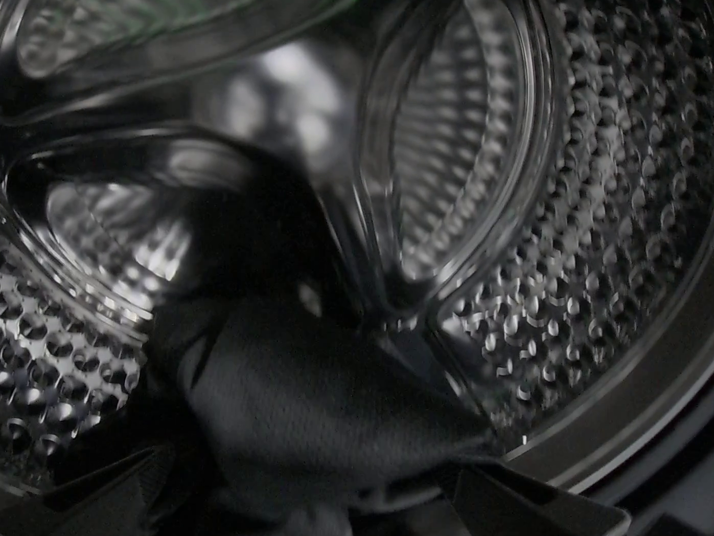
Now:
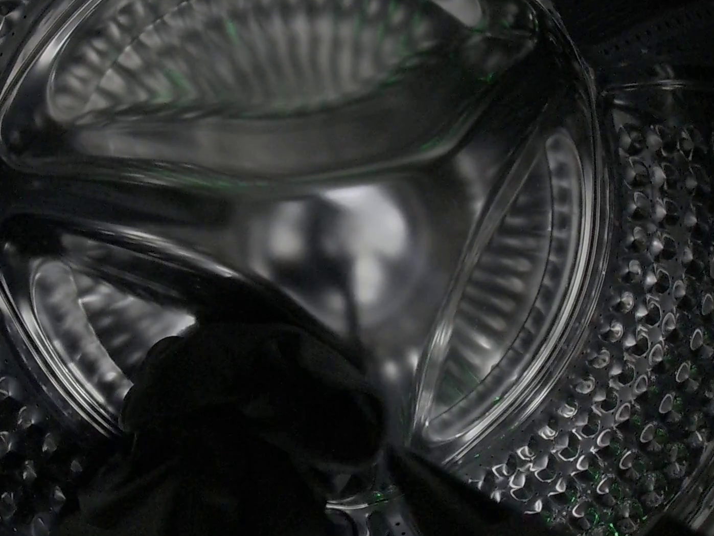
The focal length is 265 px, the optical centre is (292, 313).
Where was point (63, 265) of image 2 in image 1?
[69, 183]
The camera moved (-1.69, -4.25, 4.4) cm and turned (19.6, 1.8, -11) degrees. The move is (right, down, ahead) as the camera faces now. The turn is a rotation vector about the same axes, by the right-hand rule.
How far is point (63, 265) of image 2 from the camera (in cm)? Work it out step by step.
Match in image 1: (69, 183)
Lens distortion: too large to triangulate
Depth by eye ~ 13.1 cm
